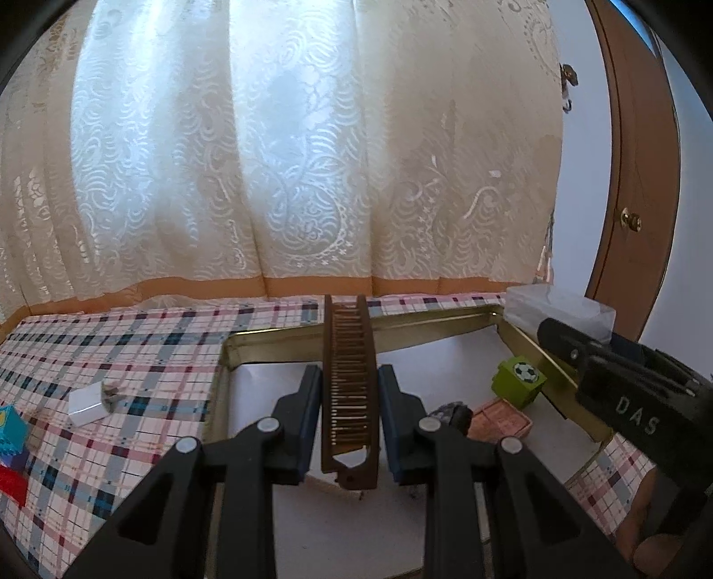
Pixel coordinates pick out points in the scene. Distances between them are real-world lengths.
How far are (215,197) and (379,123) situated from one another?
216 mm

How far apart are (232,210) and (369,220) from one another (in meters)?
0.170

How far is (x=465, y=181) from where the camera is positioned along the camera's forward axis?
307mm

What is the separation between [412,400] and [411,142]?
30.6cm

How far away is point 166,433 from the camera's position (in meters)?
0.173

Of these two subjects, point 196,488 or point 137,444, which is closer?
point 196,488

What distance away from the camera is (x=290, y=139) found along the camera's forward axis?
0.855ft

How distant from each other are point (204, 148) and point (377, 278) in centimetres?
28.4

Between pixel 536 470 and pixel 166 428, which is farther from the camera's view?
pixel 166 428

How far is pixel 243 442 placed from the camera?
70 mm

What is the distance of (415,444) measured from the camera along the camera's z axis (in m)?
0.075

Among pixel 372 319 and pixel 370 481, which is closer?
pixel 370 481

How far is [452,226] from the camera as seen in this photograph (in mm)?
345

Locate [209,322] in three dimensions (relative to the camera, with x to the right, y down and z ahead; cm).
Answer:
(-18.0, 2.2, 31.9)

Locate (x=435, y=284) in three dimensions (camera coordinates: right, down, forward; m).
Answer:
(0.129, -0.030, 0.393)

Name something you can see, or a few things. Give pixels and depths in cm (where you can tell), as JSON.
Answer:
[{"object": "blue block", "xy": [11, 430]}, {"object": "curtain", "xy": [268, 156], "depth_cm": 27.2}, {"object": "brown comb", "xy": [350, 356], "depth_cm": 12.2}, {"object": "tray", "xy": [276, 336], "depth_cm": 22.9}, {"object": "checked tablecloth", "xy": [134, 356], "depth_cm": 24.6}, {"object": "small white box", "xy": [89, 403]}]

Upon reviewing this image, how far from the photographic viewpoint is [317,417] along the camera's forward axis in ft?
0.314

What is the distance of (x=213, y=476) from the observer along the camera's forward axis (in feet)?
0.209
